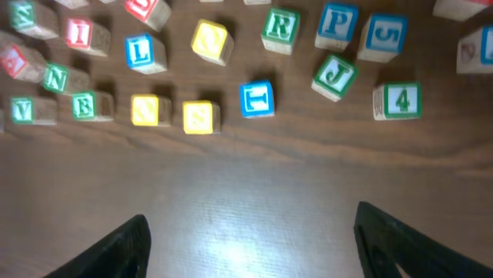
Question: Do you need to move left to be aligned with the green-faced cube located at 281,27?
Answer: No

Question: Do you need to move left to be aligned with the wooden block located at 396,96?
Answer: No

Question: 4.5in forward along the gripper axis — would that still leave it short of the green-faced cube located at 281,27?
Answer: Yes

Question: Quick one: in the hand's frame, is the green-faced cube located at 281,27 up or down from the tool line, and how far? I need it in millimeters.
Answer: Up by 68mm

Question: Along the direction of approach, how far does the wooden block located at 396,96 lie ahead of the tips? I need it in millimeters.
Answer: 142mm

